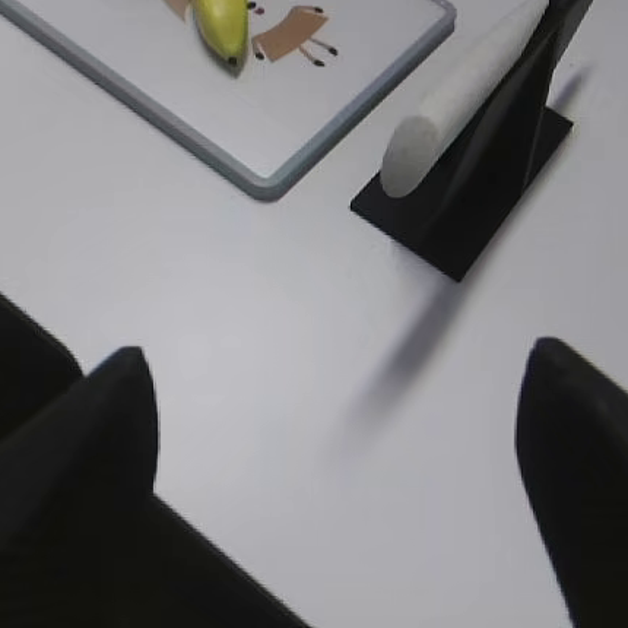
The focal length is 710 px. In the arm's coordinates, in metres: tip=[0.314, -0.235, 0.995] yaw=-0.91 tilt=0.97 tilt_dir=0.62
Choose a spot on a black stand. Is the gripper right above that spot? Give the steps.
Black stand: pixel (453, 215)
Going straight down, the gripper lands at: (303, 577)
Error right in the picture ~ 0.083 m
Error up in the picture ~ 0.194 m
Picture right, in the arm's axes = (cos(yaw), sin(yaw)) = (cos(-0.91), sin(-0.91)) = (0.614, -0.790)
Picture up, in the arm's axes = (-sin(yaw), cos(yaw)) = (0.790, 0.614)
Move = error right * picture right + error up * picture up = 0.083 * (0.614, -0.790) + 0.194 * (0.790, 0.614) = (0.204, 0.054) m
Target = tip + move = (0.314, -0.235) + (0.204, 0.054) = (0.518, -0.181) m
Length of the move = sqrt(0.204**2 + 0.054**2) = 0.211 m
Lined up (within 0.02 m)? 0.211 >= 0.02, so no
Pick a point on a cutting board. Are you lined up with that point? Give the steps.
Cutting board: pixel (342, 25)
Going straight down, the gripper lands at: (303, 577)
Error right in the picture ~ 0.019 m
Error up in the picture ~ 0.340 m
Picture right, in the arm's axes = (cos(yaw), sin(yaw)) = (cos(-0.91), sin(-0.91)) = (0.614, -0.790)
Picture up, in the arm's axes = (-sin(yaw), cos(yaw)) = (0.790, 0.614)
Move = error right * picture right + error up * picture up = 0.019 * (0.614, -0.790) + 0.340 * (0.790, 0.614) = (0.280, 0.194) m
Target = tip + move = (0.314, -0.235) + (0.280, 0.194) = (0.594, -0.041) m
Length of the move = sqrt(0.280**2 + 0.194**2) = 0.341 m
Lined up (within 0.02 m)? 0.341 >= 0.02, so no
